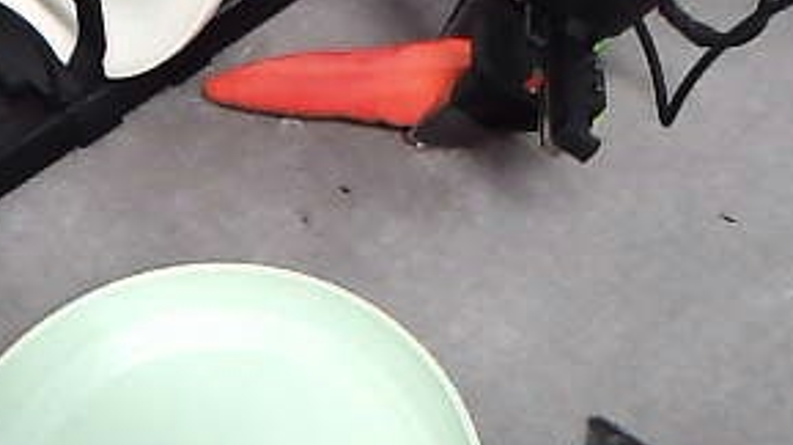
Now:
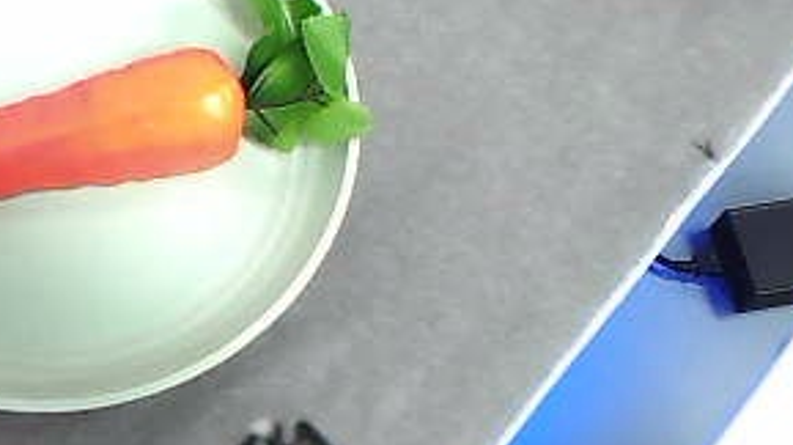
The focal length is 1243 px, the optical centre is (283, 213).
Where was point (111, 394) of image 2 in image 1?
out of view
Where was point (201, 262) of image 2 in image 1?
out of view
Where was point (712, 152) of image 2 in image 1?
out of view
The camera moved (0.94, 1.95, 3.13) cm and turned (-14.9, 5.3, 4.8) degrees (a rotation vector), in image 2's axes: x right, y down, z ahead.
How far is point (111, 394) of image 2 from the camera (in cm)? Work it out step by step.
Same point in image 1: out of view, so can't triangulate
Depth ≈ 38.6 cm
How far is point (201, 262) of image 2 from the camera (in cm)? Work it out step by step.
Same point in image 1: out of view, so can't triangulate
Depth ≈ 42.1 cm
